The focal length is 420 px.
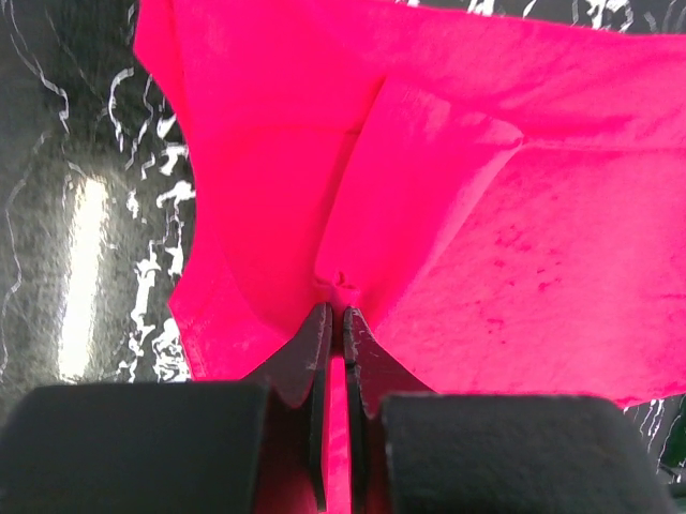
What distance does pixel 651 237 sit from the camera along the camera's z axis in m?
0.380

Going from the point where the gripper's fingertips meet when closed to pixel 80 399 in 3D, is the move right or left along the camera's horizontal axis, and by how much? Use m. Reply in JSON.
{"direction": "left", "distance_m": 0.019}

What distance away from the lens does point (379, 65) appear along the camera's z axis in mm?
249

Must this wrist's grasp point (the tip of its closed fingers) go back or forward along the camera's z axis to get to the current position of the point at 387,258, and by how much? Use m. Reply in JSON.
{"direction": "forward", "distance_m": 0.090}

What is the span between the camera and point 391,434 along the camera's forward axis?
3.1 cm

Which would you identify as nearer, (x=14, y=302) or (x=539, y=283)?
(x=14, y=302)

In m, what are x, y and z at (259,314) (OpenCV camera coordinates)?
(-0.048, 0.030, 0.236)

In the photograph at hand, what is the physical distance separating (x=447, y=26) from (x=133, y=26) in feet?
0.596

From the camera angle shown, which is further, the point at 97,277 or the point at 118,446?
the point at 97,277

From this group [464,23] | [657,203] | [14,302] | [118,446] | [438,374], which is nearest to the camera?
[118,446]

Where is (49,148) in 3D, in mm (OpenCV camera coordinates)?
(-147, -56, 205)

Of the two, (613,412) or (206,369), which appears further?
(206,369)

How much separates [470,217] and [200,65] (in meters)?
0.199

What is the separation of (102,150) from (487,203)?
0.812ft

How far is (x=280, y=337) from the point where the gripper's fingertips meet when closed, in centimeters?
9.8

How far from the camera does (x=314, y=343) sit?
10.3cm

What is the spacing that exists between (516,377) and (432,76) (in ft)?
0.820

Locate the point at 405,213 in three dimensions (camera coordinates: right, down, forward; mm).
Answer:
(36, -28, 245)

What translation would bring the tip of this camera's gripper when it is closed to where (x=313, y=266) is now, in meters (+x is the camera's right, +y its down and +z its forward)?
(-0.015, -0.016, 0.083)

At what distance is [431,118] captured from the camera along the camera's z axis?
10.22 inches

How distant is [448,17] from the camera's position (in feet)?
0.858

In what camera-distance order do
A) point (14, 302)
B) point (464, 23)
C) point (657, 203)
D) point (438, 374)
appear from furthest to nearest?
point (657, 203) → point (438, 374) → point (464, 23) → point (14, 302)

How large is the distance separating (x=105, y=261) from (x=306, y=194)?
0.115m

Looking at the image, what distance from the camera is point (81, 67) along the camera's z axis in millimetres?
203

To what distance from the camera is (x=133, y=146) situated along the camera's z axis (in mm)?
218

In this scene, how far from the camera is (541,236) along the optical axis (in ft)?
1.090

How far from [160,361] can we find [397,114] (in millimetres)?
204
